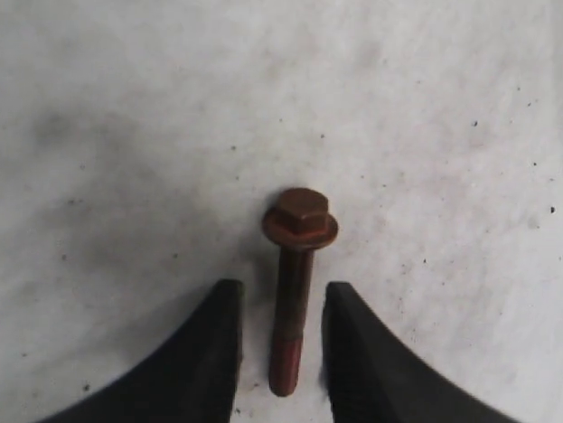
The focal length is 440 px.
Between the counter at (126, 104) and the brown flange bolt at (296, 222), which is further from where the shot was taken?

Farther: the brown flange bolt

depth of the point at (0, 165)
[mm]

It's roughly 79 mm from the lens.

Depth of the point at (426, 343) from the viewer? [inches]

8.5 in.

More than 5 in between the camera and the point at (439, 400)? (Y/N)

N.

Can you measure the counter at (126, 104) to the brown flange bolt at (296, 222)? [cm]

About 4.8 cm, straight-line.

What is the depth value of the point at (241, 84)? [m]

Around 0.100 m.

